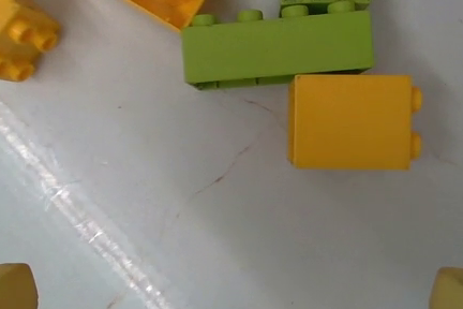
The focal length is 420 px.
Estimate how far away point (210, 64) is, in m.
0.14
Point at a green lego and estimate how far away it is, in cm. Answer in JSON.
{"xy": [248, 52], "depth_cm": 14.3}
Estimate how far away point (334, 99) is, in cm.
13.9
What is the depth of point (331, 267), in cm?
17.4
